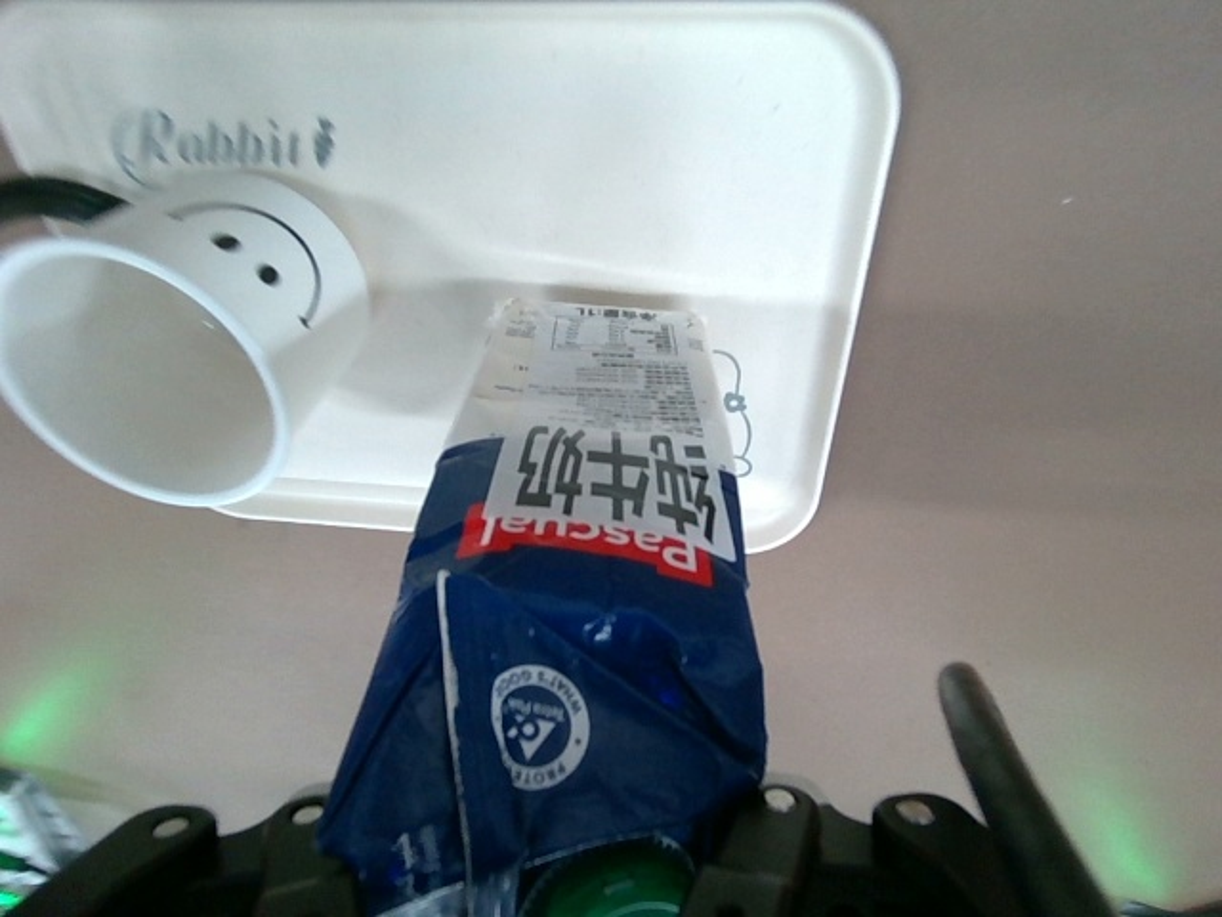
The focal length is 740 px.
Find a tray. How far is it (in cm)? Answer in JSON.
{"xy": [631, 191], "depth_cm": 25.9}
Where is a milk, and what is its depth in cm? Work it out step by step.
Position in the image: (594, 575)
Opposite edges: (403, 572), (763, 687)
Span in pixels = √((763 - 403)² + (687 - 572)²) = 378 px
Physical span ≈ 6.4 cm
Depth = focal length · physical span / span in pixels = 740 · 6.4 / 378 = 12.5 cm
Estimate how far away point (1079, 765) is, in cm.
43.3
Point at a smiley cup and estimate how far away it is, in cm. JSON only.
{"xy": [174, 365], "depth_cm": 27.7}
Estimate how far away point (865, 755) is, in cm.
45.0
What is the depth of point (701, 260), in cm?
27.1
